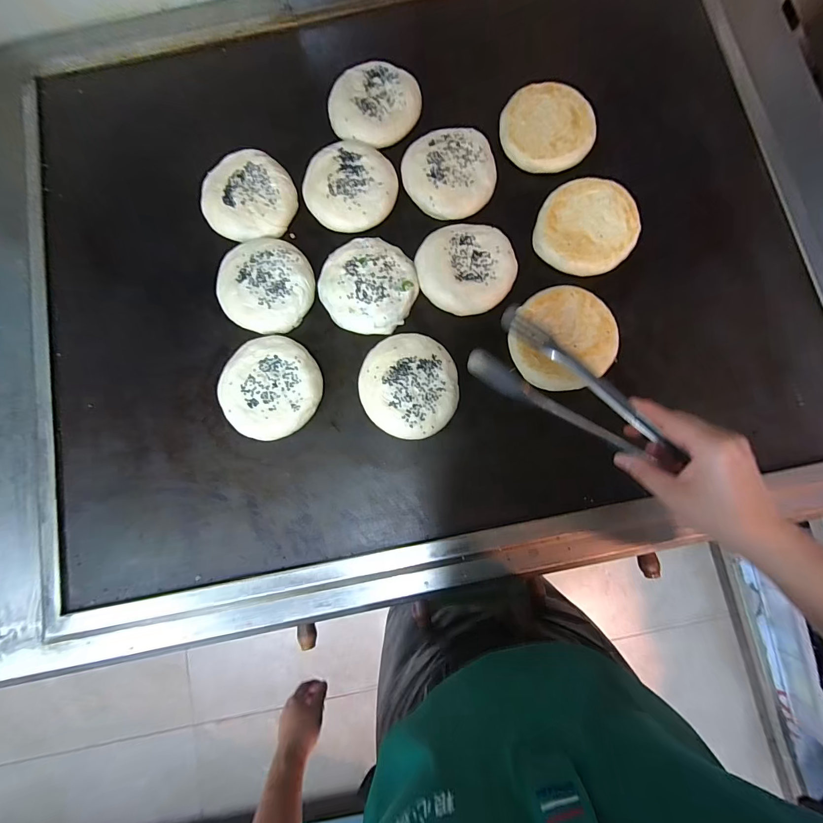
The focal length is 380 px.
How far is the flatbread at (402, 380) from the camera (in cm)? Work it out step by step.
Edge pixels: (408, 333), (408, 440)
Actual span: about 13.0 cm
Apparent span = 440 - 333 = 107 px
Depth = focal length * actual span / apparent span = 380 * 13.0 / 107 = 46.2 cm
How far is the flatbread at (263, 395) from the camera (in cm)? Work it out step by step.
Edge pixels: (216, 388), (323, 388)
Actual span: about 13.2 cm
Apparent span = 323 - 216 = 107 px
Depth = focal length * actual span / apparent span = 380 * 13.2 / 107 = 46.9 cm
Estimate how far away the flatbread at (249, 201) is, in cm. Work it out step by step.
Edge pixels: (200, 195), (298, 196)
Actual span: about 13.0 cm
Apparent span = sqrt((298 - 200)^2 + (196 - 195)^2) = 98 px
Depth = focal length * actual span / apparent span = 380 * 13.0 / 98 = 50.4 cm
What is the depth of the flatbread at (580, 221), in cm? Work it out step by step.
Edge pixels: (533, 228), (641, 228)
Actual span: about 13.6 cm
Apparent span = 641 - 533 = 108 px
Depth = focal length * actual span / apparent span = 380 * 13.6 / 108 = 47.9 cm
